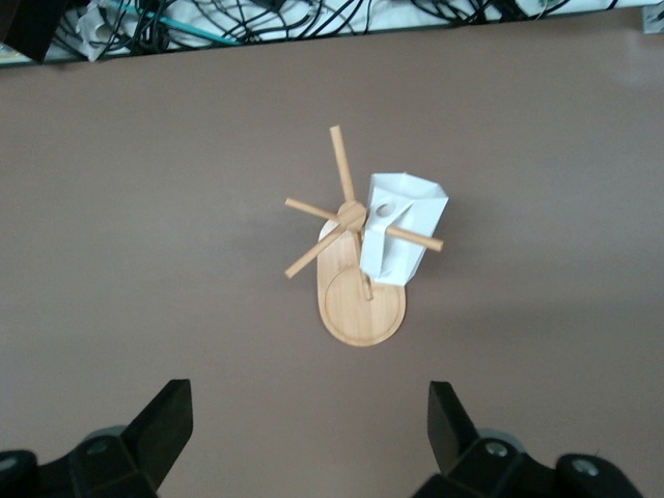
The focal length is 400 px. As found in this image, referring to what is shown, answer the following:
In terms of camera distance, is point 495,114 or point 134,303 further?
point 134,303

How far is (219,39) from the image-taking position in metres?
0.658

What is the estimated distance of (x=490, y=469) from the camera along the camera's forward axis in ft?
0.317

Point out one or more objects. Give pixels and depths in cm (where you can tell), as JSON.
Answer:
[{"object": "cup", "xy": [414, 208], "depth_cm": 38.6}, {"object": "rack", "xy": [358, 280]}]

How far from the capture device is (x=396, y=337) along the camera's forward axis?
0.645m

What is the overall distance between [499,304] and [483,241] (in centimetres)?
10.3

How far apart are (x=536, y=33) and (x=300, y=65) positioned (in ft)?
1.224

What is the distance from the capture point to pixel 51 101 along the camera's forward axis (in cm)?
67.7

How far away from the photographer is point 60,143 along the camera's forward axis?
2.223 ft

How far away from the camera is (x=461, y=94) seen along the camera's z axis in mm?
630

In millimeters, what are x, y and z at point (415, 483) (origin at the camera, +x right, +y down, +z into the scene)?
(131, 376, 650)

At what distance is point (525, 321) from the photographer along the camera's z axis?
0.630 metres

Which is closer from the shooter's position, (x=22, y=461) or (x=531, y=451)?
(x=22, y=461)

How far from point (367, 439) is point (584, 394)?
35.0 cm

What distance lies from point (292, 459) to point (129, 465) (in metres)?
0.639

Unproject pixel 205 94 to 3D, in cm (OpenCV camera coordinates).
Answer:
(-21.3, -26.1, 65.9)

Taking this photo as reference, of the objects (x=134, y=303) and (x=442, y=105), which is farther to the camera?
(x=134, y=303)

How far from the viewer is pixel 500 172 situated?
0.629 m
